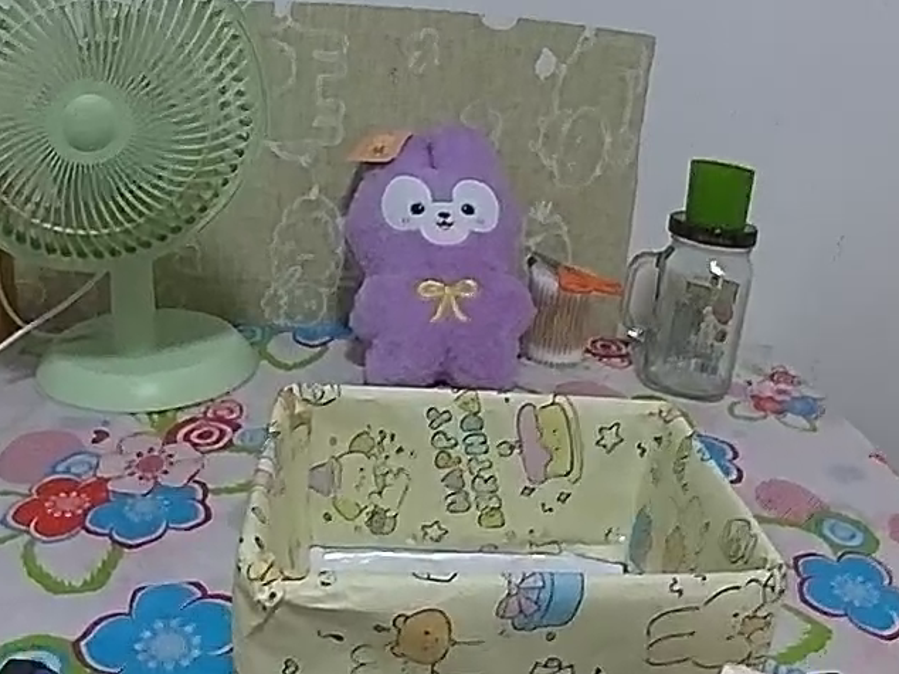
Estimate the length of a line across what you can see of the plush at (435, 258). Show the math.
Real size ≈ 12.9 cm
Edges: (357, 262), (523, 254)
Apparent size = √((523 - 357)² + (262 - 254)²) = 166 px
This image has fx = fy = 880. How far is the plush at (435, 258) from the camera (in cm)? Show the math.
Depth = focal length · real size / apparent size = 880 · 12.9 / 166 = 68.4 cm
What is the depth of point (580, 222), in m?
0.767
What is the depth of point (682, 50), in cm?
70.6
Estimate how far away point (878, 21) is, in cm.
70.0
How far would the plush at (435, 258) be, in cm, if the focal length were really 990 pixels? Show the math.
Depth = focal length · real size / apparent size = 990 · 12.9 / 166 = 76.9 cm
